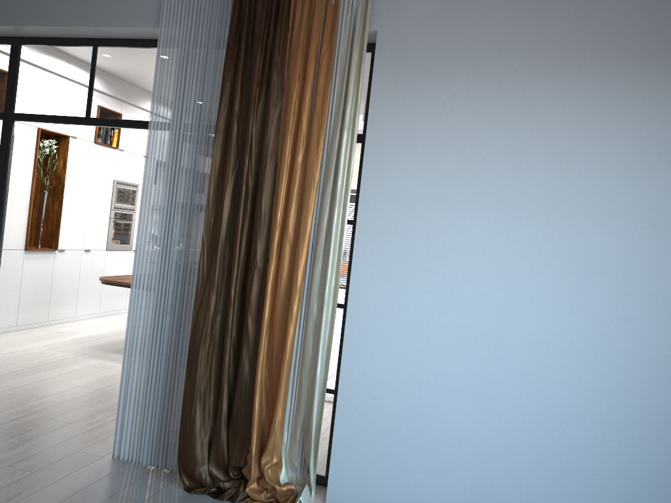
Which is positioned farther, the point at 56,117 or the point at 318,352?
the point at 56,117

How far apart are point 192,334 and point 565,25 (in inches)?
103

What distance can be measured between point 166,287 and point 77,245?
4.71 m

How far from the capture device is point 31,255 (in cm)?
688

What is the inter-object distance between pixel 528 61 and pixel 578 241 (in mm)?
979

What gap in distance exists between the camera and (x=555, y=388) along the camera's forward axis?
2991mm

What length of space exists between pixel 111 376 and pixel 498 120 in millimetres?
4174

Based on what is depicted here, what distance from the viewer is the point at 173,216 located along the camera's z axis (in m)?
3.56

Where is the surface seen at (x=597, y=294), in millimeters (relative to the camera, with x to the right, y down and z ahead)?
(1333, 295, 2950)

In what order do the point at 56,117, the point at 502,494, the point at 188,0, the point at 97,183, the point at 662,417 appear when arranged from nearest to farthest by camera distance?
1. the point at 662,417
2. the point at 502,494
3. the point at 188,0
4. the point at 56,117
5. the point at 97,183

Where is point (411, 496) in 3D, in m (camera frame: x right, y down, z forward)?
(0.41, 1.42, 3.17)

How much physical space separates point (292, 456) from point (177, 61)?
2453 millimetres

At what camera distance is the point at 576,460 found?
116 inches

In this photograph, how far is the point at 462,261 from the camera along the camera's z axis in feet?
10.3

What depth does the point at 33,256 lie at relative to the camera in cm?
691

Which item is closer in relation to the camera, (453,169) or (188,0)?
(453,169)

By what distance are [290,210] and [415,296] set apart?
33.4 inches

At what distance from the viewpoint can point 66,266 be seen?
294 inches

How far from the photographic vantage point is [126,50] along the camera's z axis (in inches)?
157

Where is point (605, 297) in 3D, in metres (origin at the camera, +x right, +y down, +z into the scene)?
(1.37, 0.31, 2.94)

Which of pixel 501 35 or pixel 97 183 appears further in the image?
pixel 97 183

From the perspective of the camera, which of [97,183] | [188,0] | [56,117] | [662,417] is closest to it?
[662,417]

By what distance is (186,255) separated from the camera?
3.51 m
